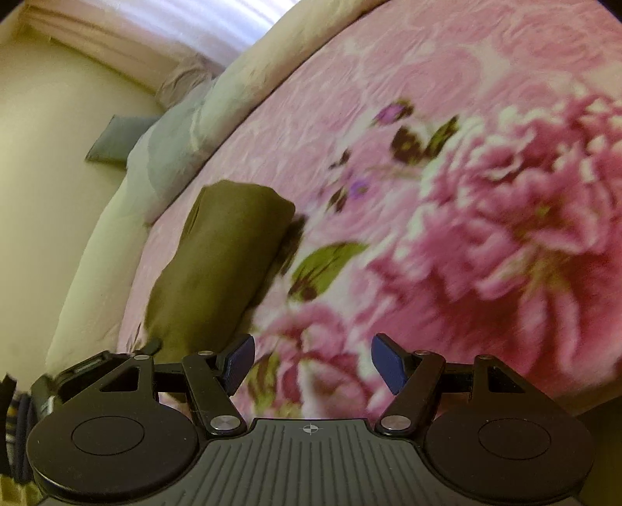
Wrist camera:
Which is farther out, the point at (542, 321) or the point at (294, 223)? The point at (294, 223)
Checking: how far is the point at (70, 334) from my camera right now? Approx. 861 mm
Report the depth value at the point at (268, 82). Approx. 634 mm
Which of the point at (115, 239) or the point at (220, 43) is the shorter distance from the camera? The point at (115, 239)
